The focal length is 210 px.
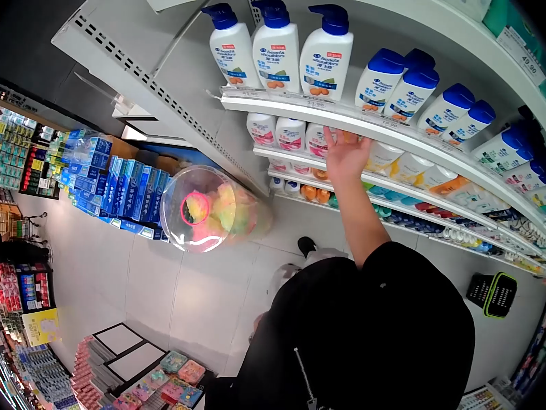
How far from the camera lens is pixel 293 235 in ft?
4.61

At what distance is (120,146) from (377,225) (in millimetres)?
923

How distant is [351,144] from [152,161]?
2.965 ft

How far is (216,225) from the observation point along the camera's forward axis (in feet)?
2.65

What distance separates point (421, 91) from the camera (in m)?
0.23

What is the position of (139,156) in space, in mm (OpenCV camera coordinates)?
(-623, -234, 825)

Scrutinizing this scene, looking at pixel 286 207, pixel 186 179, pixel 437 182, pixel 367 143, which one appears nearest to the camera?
pixel 367 143

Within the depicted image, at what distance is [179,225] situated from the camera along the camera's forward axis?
86.6 centimetres

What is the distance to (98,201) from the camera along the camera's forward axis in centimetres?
61.6

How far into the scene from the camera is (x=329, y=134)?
1.505 ft

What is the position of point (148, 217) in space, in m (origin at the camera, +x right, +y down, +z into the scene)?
(-0.493, 0.049, 0.730)

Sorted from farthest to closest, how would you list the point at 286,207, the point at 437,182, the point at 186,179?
the point at 286,207, the point at 186,179, the point at 437,182

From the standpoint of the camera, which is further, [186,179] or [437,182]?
[186,179]

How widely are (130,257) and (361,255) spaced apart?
190.0 cm

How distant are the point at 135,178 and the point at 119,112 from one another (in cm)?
26.4

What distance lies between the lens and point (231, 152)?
2.310 ft

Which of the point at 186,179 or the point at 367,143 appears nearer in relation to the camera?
the point at 367,143

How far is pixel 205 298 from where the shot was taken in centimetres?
142.2

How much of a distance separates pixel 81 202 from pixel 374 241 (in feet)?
3.53

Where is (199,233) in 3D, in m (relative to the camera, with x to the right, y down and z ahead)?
(-0.281, 0.108, 0.769)

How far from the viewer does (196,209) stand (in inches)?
32.50

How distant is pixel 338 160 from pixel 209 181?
2.708ft

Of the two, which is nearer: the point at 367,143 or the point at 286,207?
the point at 367,143
